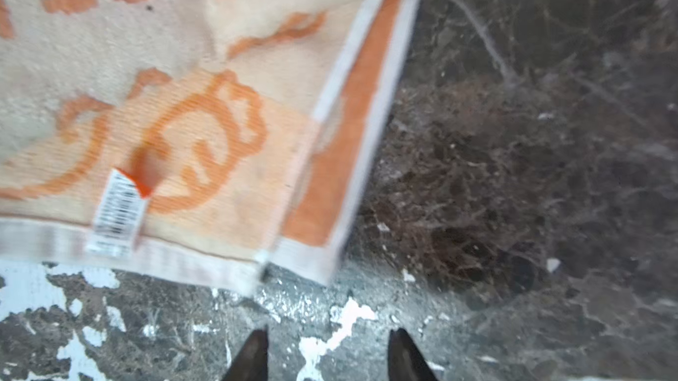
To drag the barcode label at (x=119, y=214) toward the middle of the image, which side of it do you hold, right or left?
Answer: right
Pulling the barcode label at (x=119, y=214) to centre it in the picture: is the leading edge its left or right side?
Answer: right
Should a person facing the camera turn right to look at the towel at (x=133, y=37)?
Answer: yes
